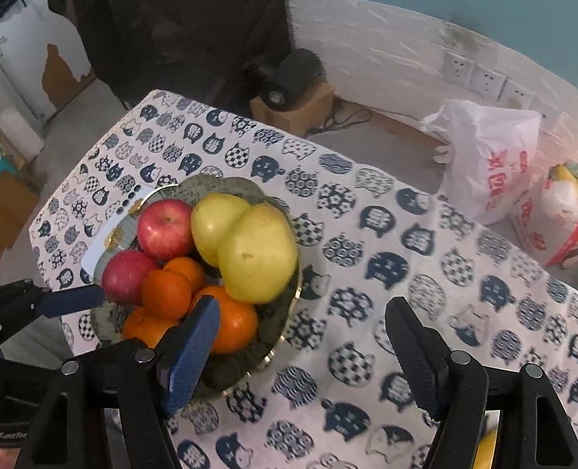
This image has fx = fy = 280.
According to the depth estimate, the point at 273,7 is 63 cm from the camera.
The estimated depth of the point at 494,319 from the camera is 21 cm.
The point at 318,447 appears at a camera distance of 18 cm.
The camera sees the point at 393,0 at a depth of 47 cm.
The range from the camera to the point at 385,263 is 25 cm.
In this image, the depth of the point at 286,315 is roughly 21 cm.
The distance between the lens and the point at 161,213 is 27 cm.
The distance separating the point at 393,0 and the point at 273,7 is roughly 36 cm.
